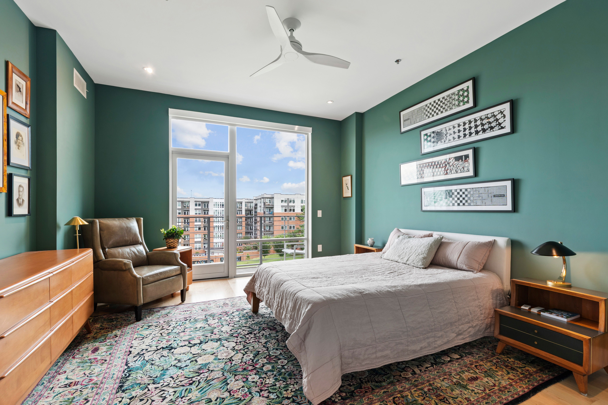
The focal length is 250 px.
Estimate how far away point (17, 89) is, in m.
2.363
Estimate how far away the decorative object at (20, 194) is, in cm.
218.8
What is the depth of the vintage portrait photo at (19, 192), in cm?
218.8
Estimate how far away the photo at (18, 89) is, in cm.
237.8
